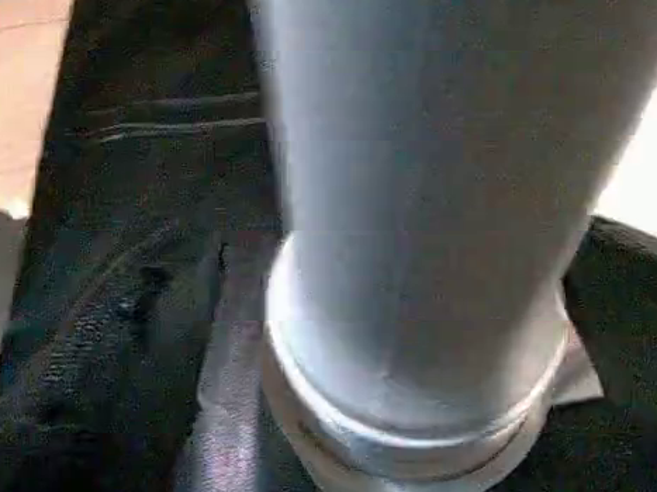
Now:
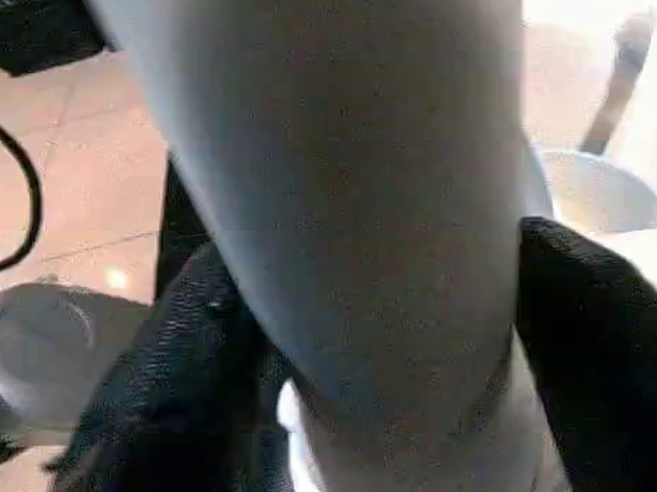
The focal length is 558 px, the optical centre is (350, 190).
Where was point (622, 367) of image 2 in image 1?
on the gripper
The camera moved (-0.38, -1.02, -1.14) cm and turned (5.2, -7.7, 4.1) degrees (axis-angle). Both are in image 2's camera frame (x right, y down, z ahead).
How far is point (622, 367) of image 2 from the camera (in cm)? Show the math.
Same point in image 1: it moves with the camera, so can't triangulate
Depth: about 6.8 cm
